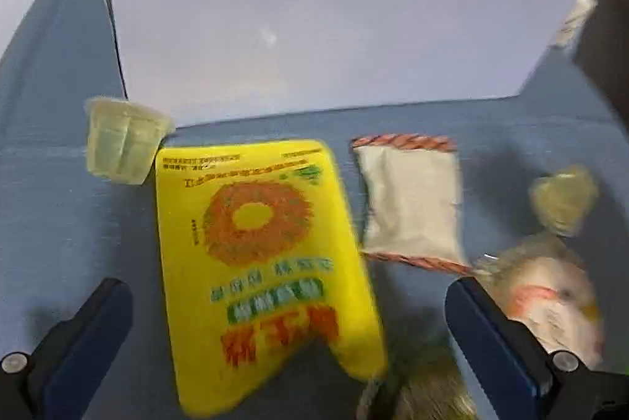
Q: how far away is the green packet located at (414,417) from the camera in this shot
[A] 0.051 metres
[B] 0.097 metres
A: [B]
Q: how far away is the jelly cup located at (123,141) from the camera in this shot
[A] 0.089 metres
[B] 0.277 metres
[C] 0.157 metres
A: [C]
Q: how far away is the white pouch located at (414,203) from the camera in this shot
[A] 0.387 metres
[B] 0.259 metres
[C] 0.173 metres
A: [C]
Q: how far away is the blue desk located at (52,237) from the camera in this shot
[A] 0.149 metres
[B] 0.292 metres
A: [A]
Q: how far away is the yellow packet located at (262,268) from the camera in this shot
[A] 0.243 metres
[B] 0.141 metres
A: [B]
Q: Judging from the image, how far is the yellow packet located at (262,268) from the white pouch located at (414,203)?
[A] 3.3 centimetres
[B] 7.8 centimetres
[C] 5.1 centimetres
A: [B]
